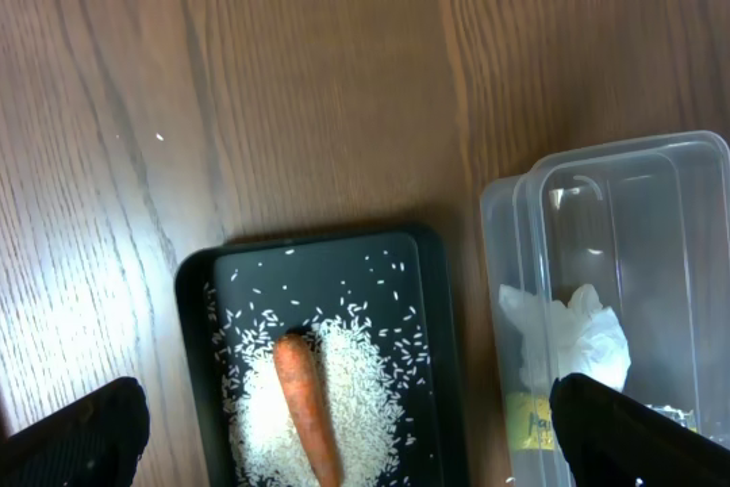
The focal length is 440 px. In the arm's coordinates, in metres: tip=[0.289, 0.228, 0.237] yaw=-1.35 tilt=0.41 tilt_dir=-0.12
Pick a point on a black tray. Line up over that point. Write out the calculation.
Black tray: pixel (323, 261)
Spot straight below the gripper: (299, 264)
Error right in the image: about 0.018 m
Error up in the image: about 0.002 m
Image right, in the arm's axes = (cos(yaw), sin(yaw)) = (cos(-1.35), sin(-1.35)) = (0.219, -0.976)
Image up, in the arm's axes = (-sin(yaw), cos(yaw)) = (0.976, 0.219)
Move = error right * image right + error up * image up = 0.018 * (0.219, -0.976) + 0.002 * (0.976, 0.219) = (0.006, -0.017) m
Goal = tip + move = (0.289, 0.228) + (0.006, -0.017) = (0.295, 0.211) m
Length of the move = sqrt(0.006^2 + (-0.017)^2) = 0.018 m
Lined up to begin with (within 0.02 m)? 0.018 < 0.02, so yes
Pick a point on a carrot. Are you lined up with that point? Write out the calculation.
Carrot: pixel (294, 360)
Spot straight below the gripper: (299, 264)
Error right in the image: about -0.005 m
Error up in the image: about -0.068 m
Image right, in the arm's axes = (cos(yaw), sin(yaw)) = (cos(-1.35), sin(-1.35)) = (0.219, -0.976)
Image up, in the arm's axes = (-sin(yaw), cos(yaw)) = (0.976, 0.219)
Move = error right * image right + error up * image up = -0.005 * (0.219, -0.976) + (-0.068) * (0.976, 0.219) = (-0.067, -0.010) m
Goal = tip + move = (0.289, 0.228) + (-0.067, -0.010) = (0.222, 0.218) m
Length of the move = sqrt((-0.067)^2 + (-0.010)^2) = 0.068 m
Lined up (within 0.02 m)? 0.068 >= 0.02, so no
